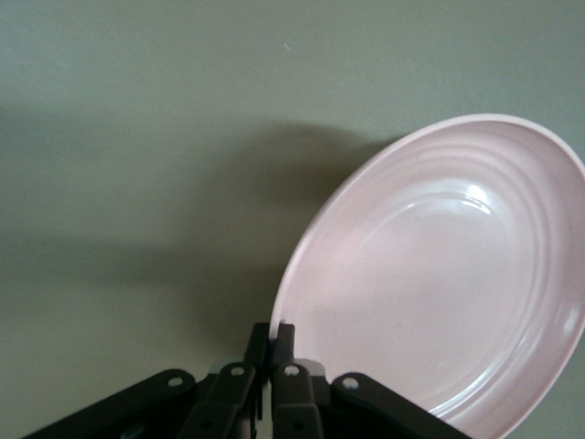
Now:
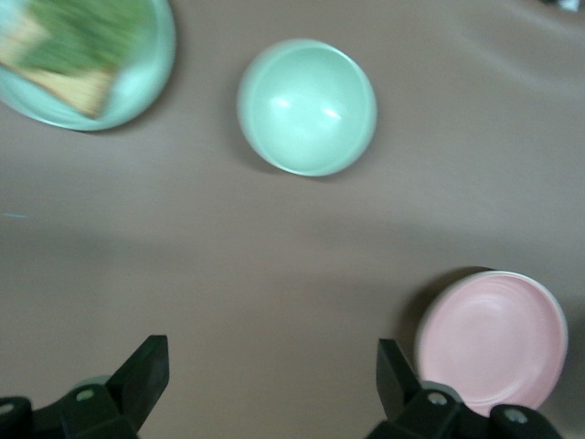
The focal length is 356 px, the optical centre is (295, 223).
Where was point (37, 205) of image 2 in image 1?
out of view
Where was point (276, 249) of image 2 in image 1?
[45, 92]
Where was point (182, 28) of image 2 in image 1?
out of view
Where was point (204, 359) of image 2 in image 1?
out of view
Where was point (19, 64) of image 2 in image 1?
out of view
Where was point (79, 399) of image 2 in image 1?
on the gripper
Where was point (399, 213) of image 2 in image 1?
[289, 25]
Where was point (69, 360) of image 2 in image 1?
out of view
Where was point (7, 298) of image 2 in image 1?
out of view
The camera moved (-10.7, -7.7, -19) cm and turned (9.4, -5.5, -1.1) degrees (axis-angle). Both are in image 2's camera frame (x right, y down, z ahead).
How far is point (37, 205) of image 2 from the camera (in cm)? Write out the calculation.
Match in image 1: out of view, so can't triangulate
Estimated depth ≈ 40.5 cm
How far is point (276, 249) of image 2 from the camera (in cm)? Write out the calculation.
Match in image 1: (45, 92)
Lens distortion: small
Without the rotation = (45, 92) rotated by (-9.4, 5.5, 1.1) degrees = (104, 157)
Shift in x = 104 − 276 = -172 px
Pixels from centre = 104 − 295 = -191 px
Depth = (focal length × move right − pixels from centre × move ahead) ÷ shift = (356 × (-10.7) − (-191) × (-19)) ÷ (-172) = (-3809.2 − 3629) ÷ (-172) = -7438.2 ÷ (-172) = 43.2 cm
